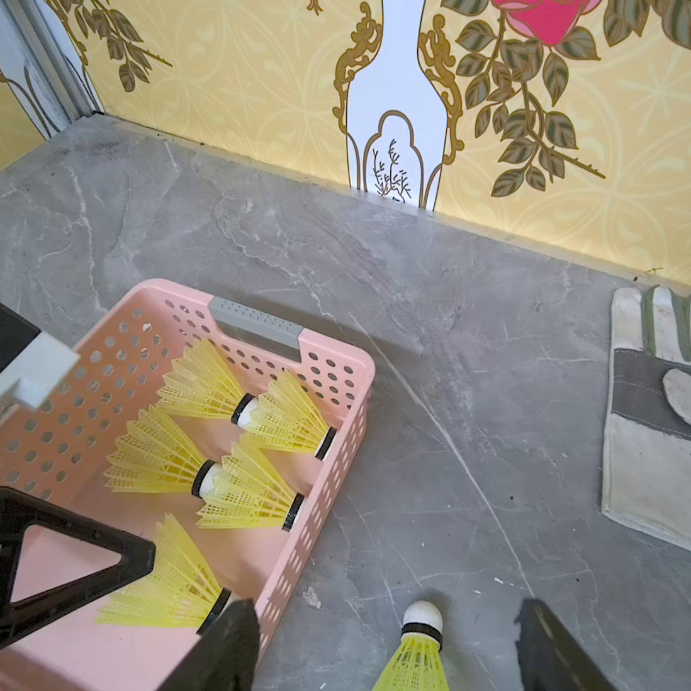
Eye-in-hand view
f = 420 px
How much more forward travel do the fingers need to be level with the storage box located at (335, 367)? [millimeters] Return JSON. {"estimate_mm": 221}
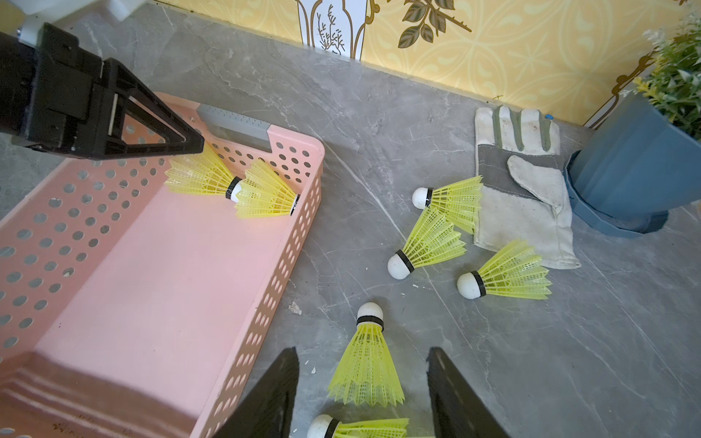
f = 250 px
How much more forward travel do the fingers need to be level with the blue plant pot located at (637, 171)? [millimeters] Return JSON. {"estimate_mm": 209}
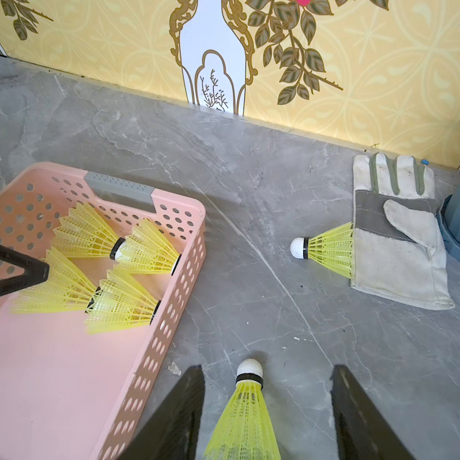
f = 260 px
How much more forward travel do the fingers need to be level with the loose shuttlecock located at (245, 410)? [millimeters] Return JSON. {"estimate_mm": 73}
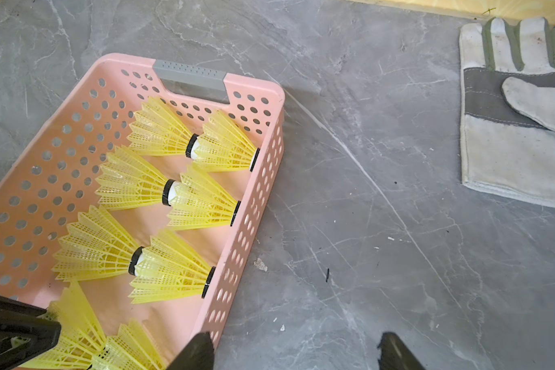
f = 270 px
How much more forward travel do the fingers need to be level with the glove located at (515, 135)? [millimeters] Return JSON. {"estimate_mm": 247}
